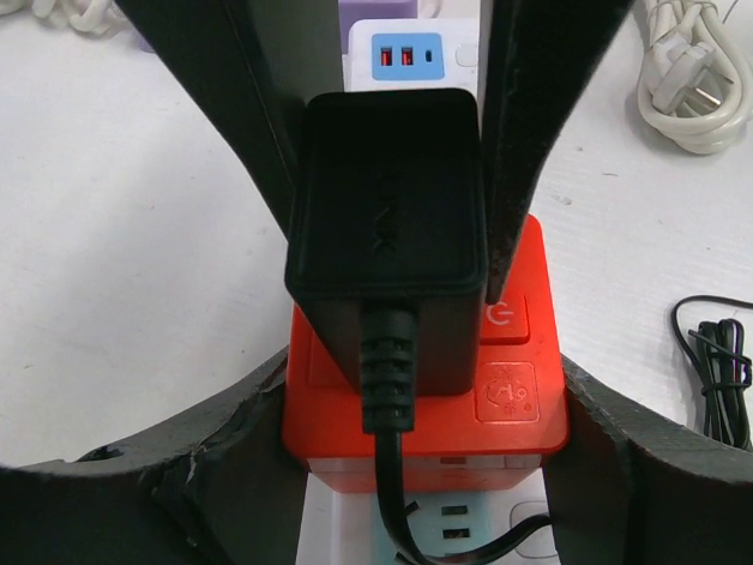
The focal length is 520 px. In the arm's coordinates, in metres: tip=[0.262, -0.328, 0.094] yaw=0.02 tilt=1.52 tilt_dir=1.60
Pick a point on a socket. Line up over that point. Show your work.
Socket: at (456, 522)
Where the gripper would land: (428, 356)
Error right in the picture: about 0.006 m
Error up in the picture: about -0.036 m
Picture right, in the arm's axes = (cos(yaw), sin(yaw)) = (cos(0.02), sin(0.02)) = (1.000, 0.020)
Picture up, in the arm's axes = (-sin(yaw), cos(yaw)) = (-0.020, 1.000)
Move = error right * picture right + error up * picture up = 0.006 * (1.000, 0.020) + (-0.036) * (-0.020, 1.000) = (0.007, -0.036) m
Target = tip + move = (0.262, -0.328) + (0.007, -0.036) = (0.269, -0.364) m
Length of the move = sqrt(0.007^2 + (-0.036)^2) = 0.037 m
Lined up already (within 0.02 m)? 0.037 >= 0.02, so no
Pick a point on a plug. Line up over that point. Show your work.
Plug: at (385, 193)
Where the gripper would land: (428, 356)
Error right in the picture: about -0.001 m
Error up in the picture: about -0.016 m (measured in the arm's xy plane; from this camera angle, the point appears above the landing spot)
Picture right, in the arm's axes = (cos(yaw), sin(yaw)) = (cos(0.02), sin(0.02)) = (1.000, 0.020)
Picture up, in the arm's axes = (-sin(yaw), cos(yaw)) = (-0.020, 1.000)
Move = error right * picture right + error up * picture up = -0.001 * (1.000, 0.020) + (-0.016) * (-0.020, 1.000) = (-0.001, -0.016) m
Target = tip + move = (0.262, -0.328) + (-0.001, -0.016) = (0.261, -0.344) m
Length of the move = sqrt((-0.001)^2 + (-0.016)^2) = 0.016 m
Lined up already (within 0.02 m)? 0.016 < 0.02, so yes
